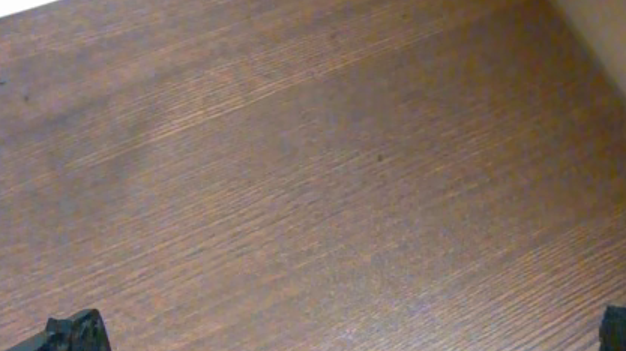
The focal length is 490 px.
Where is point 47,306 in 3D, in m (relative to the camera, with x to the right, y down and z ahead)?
(-0.168, 0.083, 0.321)

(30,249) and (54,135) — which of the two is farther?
(54,135)

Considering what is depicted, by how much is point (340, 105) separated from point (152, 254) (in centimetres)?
17.1

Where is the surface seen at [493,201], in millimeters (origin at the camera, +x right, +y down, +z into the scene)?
(133, 19, 352)

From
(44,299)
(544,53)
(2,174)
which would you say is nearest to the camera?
(44,299)

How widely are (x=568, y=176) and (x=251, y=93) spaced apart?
0.25 m

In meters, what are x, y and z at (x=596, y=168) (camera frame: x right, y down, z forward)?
(0.220, -0.005, 0.363)

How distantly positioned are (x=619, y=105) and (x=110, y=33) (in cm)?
41.4

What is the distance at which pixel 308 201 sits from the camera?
34.8cm

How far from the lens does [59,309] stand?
320 millimetres

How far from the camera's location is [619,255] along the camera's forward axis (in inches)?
13.42

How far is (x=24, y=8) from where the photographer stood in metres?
0.39

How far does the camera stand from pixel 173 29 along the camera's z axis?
0.39 m

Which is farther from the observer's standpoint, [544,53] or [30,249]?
[544,53]

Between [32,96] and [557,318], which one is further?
[32,96]

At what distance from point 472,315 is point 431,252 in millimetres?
49

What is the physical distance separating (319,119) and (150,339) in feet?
0.62

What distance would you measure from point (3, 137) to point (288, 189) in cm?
20.6

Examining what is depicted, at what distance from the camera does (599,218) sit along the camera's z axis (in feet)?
1.15

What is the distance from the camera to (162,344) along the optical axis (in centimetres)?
31.5

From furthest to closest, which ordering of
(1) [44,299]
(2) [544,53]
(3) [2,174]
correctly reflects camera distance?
(2) [544,53]
(3) [2,174]
(1) [44,299]

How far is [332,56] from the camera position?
0.39 m

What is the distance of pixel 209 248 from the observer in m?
0.34
